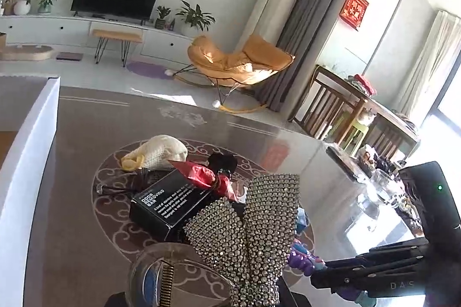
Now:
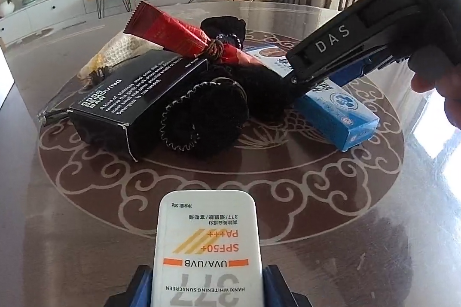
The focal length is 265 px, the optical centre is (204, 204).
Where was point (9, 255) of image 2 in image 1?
[82, 279]
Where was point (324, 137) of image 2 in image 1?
hidden
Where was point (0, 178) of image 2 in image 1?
[64, 222]
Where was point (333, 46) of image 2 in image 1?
moved
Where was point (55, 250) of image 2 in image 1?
[117, 283]
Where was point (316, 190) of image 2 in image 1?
hidden
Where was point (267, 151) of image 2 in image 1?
hidden
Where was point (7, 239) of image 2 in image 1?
[78, 268]
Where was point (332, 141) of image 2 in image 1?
hidden
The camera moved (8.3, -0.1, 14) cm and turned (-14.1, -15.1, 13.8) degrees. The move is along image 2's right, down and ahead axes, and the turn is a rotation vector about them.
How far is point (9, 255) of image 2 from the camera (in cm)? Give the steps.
Match in image 1: (82, 279)
Lens distortion: too large to triangulate
Depth by eye ≈ 13.3 cm
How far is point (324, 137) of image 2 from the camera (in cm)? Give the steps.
Match in image 1: hidden, so can't triangulate
Depth by eye ≈ 18.8 cm
